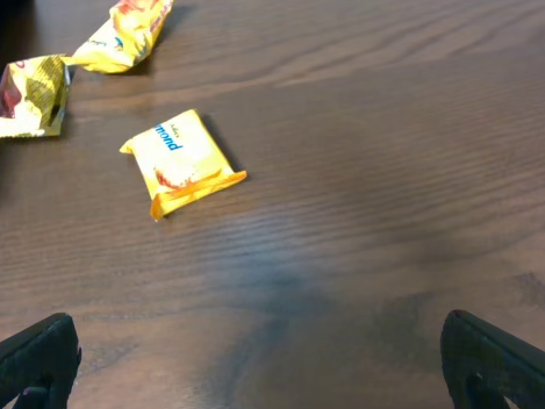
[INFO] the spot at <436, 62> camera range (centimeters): 30.2
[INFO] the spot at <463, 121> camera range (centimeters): 26.6
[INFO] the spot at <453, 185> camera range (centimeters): 23.7
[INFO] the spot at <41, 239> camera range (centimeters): 23.0
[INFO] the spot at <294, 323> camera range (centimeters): 19.5
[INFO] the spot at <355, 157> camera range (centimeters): 25.3
